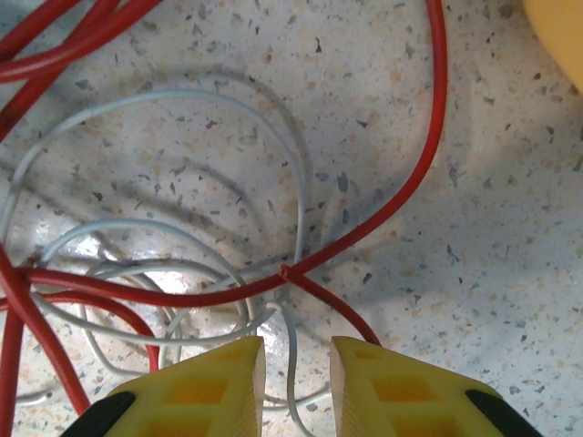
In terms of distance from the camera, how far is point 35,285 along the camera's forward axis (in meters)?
0.090

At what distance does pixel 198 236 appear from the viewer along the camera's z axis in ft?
0.315

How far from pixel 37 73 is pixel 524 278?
13.7cm

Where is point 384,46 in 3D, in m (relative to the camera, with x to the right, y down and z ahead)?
(0.023, -0.043, 0.087)

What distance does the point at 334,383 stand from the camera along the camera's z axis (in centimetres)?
8.8

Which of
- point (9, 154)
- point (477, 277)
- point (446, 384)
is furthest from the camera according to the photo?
point (477, 277)

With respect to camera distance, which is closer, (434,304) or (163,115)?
(163,115)

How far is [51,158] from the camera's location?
0.087 m

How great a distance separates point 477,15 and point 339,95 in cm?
3.9

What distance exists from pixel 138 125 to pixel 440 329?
4.14 inches

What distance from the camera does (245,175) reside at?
0.093 m

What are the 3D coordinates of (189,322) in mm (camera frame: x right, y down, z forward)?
(-30, 29, 103)

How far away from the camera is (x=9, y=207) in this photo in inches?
3.49

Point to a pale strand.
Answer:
(181, 92)

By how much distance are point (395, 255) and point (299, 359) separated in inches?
1.72

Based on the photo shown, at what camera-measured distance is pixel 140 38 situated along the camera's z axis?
0.267 ft

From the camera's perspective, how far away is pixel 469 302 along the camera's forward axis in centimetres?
11.0

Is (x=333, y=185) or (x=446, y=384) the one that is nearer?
(x=446, y=384)
